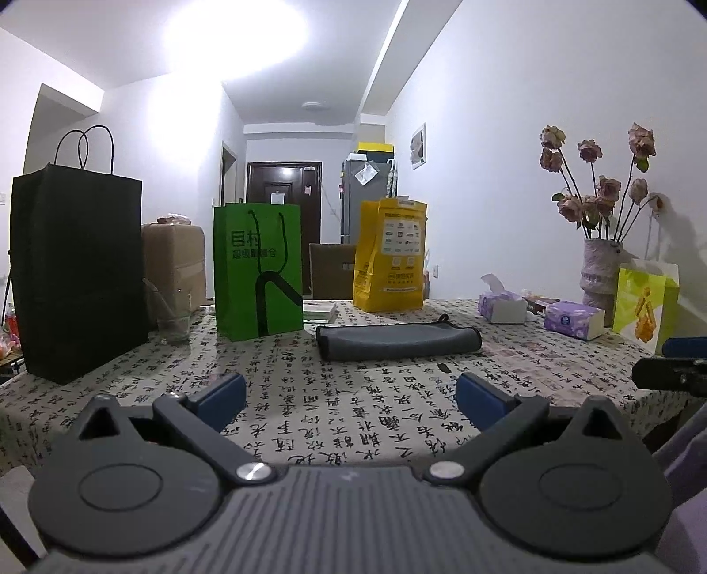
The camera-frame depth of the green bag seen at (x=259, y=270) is 644 mm.
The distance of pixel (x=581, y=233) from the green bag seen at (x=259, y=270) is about 1024 mm.
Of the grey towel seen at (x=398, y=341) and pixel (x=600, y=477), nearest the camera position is pixel (x=600, y=477).
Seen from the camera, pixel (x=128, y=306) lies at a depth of 516 mm.
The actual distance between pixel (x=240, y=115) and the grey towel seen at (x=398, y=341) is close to 4689 mm.
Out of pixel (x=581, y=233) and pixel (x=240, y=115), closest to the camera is pixel (x=581, y=233).
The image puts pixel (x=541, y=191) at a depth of 1131 mm.
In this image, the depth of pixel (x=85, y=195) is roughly 378 mm.
